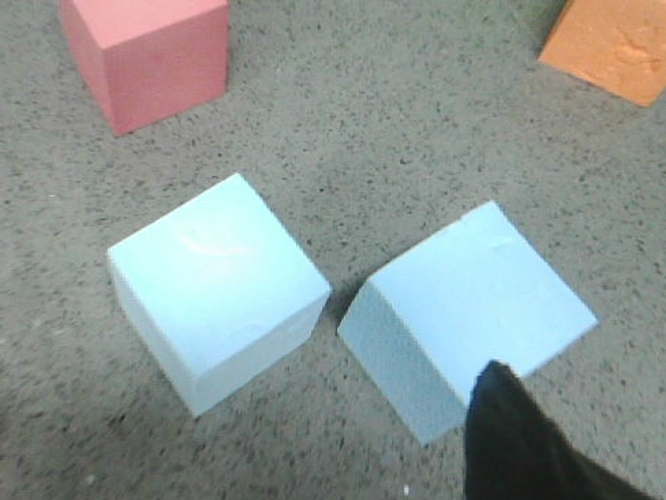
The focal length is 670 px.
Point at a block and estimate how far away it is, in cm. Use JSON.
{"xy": [471, 297], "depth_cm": 24.0}
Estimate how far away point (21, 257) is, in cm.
30.0
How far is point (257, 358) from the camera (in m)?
0.256
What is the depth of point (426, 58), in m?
0.362
